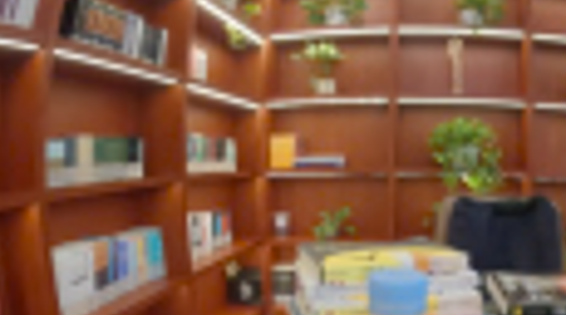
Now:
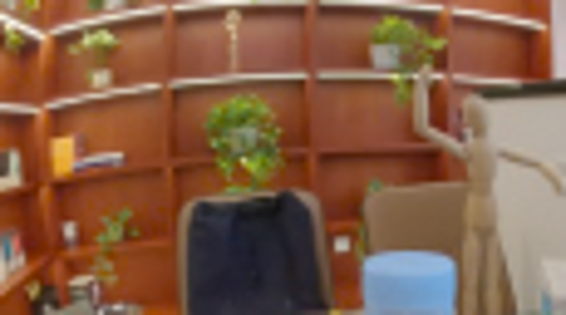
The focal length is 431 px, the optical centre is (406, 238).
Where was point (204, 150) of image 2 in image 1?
[427, 163]
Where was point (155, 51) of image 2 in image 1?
[379, 68]
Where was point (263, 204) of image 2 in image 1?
[516, 204]
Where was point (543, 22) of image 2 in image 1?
out of view
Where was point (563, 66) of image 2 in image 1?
out of view
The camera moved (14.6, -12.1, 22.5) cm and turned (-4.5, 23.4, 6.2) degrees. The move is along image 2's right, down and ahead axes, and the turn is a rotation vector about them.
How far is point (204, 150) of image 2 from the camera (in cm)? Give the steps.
Match in image 1: (427, 163)
Lens distortion: too large to triangulate
Estimated depth ≈ 221.7 cm
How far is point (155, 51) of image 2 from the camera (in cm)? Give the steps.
Match in image 1: (379, 68)
Lens distortion: too large to triangulate
Estimated depth ≈ 196.9 cm
